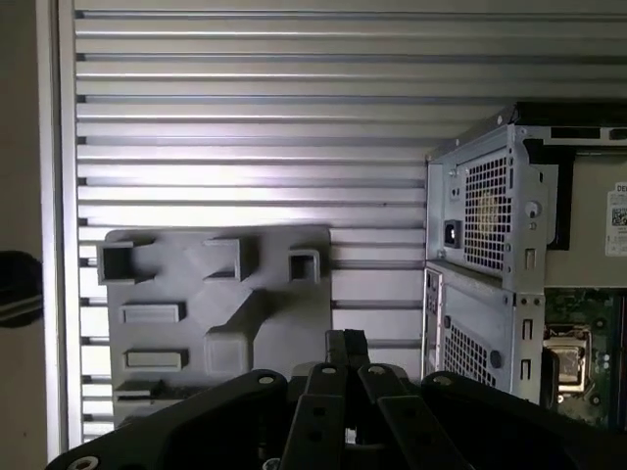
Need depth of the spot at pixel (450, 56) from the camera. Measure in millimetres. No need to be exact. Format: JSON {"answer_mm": 360}
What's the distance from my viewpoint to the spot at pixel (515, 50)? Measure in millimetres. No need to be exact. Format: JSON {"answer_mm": 359}
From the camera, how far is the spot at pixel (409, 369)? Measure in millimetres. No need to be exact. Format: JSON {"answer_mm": 380}
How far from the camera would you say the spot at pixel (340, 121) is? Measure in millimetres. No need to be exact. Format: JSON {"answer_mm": 367}
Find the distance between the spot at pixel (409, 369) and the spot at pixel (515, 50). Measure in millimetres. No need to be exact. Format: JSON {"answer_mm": 320}
